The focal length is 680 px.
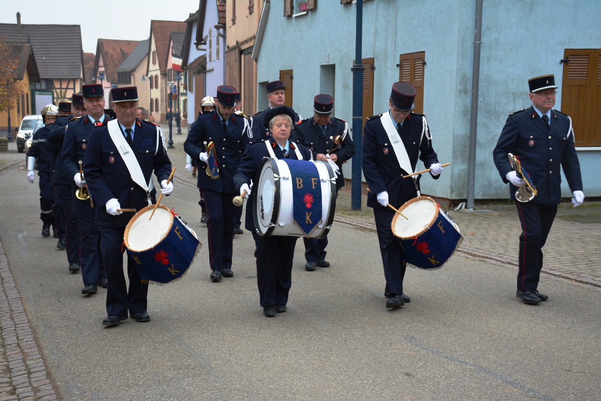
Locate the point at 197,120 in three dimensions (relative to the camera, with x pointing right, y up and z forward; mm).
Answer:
(-1172, 910, 7715)

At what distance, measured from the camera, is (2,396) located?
14.0 ft

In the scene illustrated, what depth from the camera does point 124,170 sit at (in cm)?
556

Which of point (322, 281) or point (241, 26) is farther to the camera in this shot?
point (241, 26)

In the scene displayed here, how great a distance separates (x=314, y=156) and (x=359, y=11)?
209 inches

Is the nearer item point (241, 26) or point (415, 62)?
point (415, 62)

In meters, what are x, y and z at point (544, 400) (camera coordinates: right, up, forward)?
(1.46, -1.20, 4.07)

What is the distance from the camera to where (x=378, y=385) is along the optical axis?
4.30 metres

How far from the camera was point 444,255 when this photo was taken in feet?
18.6

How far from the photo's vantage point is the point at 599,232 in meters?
9.77

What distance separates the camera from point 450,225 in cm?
568

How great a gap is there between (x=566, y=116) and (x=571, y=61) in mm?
6607

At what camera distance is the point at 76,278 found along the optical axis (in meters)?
7.53

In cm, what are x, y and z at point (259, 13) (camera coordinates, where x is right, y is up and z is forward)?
(-145, 668, 2416)

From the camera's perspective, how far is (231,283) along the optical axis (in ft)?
23.4

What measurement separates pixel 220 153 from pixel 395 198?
2.41 meters

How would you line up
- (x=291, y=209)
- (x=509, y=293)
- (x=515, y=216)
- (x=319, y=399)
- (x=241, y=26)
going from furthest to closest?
(x=241, y=26)
(x=515, y=216)
(x=509, y=293)
(x=291, y=209)
(x=319, y=399)

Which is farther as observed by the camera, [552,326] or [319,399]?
[552,326]

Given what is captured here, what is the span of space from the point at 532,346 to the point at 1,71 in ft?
103

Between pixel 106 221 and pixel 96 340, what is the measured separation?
94cm

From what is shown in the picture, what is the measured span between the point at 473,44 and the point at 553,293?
6.43m

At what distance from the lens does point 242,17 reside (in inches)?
1069

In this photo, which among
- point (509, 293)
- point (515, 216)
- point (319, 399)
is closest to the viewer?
point (319, 399)
